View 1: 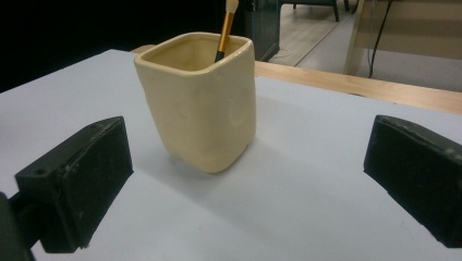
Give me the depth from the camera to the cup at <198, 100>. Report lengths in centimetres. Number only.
17.7

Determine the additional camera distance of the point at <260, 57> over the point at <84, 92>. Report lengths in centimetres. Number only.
146.2

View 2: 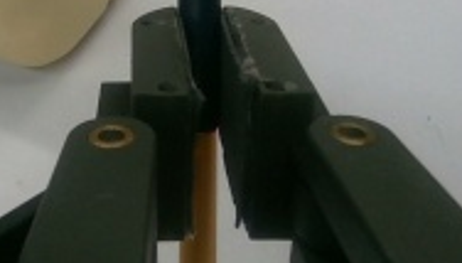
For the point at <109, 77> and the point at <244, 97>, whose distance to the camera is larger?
point at <109, 77>

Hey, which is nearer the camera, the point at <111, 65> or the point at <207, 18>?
point at <207, 18>

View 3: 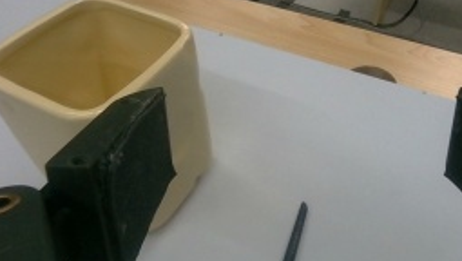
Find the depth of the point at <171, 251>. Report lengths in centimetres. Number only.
24.7

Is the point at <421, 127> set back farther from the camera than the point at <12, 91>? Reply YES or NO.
YES

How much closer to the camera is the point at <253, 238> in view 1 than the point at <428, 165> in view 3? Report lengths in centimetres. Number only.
9.0

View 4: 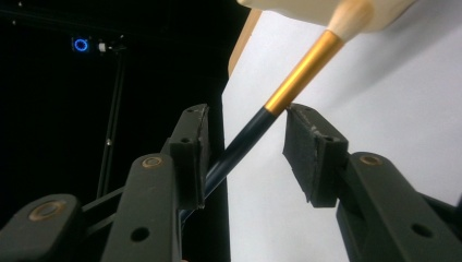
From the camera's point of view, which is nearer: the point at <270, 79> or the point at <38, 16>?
point at <270, 79>

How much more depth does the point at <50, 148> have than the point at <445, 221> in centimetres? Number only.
98.9

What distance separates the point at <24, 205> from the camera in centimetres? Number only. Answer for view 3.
7.3

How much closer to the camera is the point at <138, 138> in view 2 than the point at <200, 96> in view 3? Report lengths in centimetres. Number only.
16.0

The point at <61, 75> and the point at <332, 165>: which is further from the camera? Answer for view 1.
point at <61, 75>

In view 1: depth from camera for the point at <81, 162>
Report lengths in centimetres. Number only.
6.1

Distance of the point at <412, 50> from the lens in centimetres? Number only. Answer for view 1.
121.3

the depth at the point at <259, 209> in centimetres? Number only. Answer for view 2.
8.4

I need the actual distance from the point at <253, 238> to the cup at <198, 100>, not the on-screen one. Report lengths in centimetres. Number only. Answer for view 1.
11.4

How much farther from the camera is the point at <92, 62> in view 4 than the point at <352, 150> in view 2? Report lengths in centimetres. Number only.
117.3

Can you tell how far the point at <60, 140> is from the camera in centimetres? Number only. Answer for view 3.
19.3

